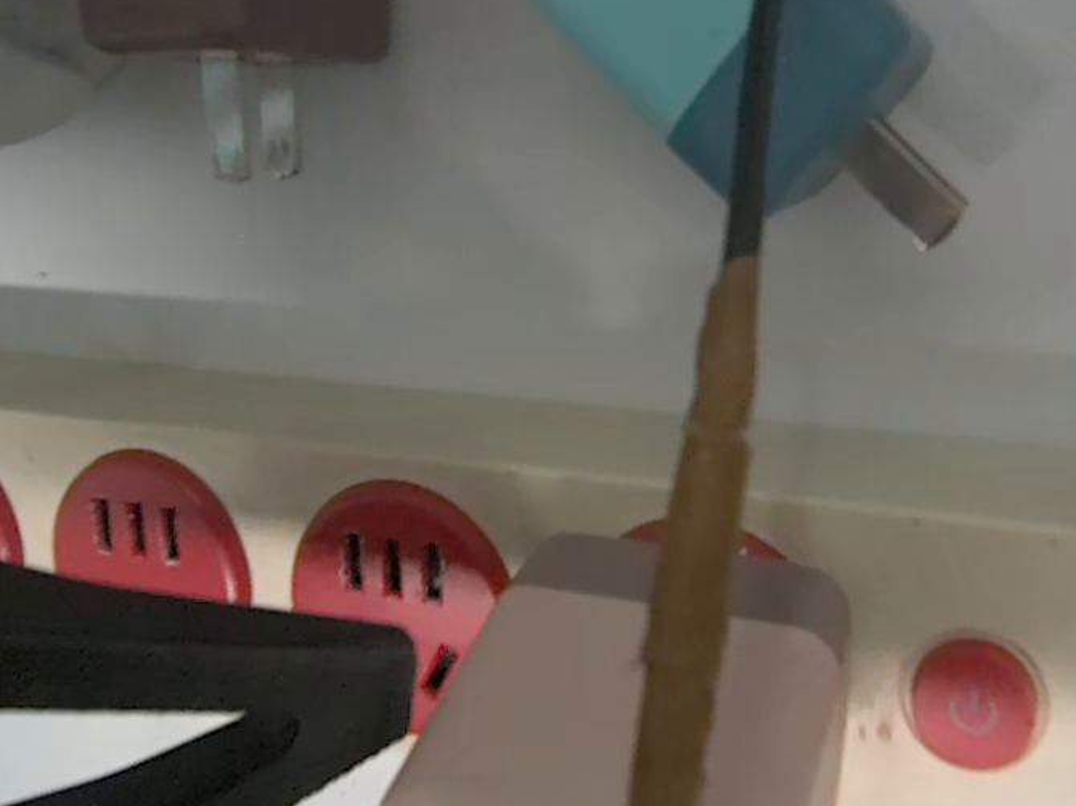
(1) If you numbered the pink adapter and the red button at [974, 705] from left to right, which would get number 1: the pink adapter or the red button at [974, 705]?
Solution: the pink adapter
(2) If the robot clears objects from left to right in the image, which does it pick first, the red button at [974, 705] or the pink adapter?
Solution: the pink adapter
